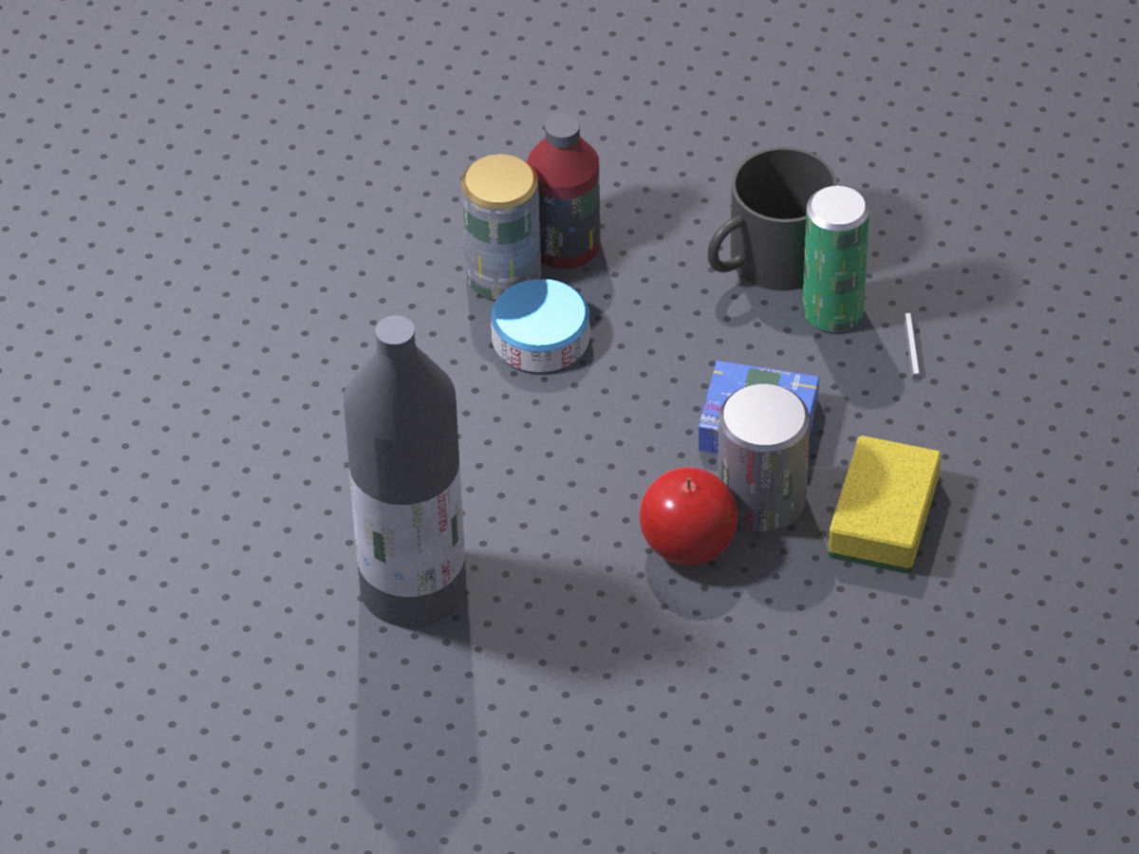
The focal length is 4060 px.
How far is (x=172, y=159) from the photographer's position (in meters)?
3.67

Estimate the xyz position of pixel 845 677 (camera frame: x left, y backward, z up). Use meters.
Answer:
(-0.222, -3.270, -0.202)

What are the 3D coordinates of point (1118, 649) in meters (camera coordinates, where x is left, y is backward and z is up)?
(-0.445, -3.284, -0.180)

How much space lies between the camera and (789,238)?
11.493 ft

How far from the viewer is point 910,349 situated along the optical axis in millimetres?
3495

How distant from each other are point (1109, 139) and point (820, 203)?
1.211ft

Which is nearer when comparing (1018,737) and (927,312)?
(1018,737)

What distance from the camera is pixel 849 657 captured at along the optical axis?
3284 mm

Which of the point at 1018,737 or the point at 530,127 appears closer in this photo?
the point at 1018,737

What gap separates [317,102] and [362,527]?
0.61 meters

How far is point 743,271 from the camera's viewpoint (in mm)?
3558

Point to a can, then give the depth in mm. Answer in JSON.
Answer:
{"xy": [835, 258], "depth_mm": 3445}

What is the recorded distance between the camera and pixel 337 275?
3573 mm

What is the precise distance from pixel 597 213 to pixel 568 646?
0.45 metres

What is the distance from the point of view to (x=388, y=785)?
320.6cm

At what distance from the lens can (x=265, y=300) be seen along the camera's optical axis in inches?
139.97

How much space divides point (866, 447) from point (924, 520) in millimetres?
82

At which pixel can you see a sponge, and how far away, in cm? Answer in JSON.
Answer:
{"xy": [885, 504], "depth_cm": 334.3}
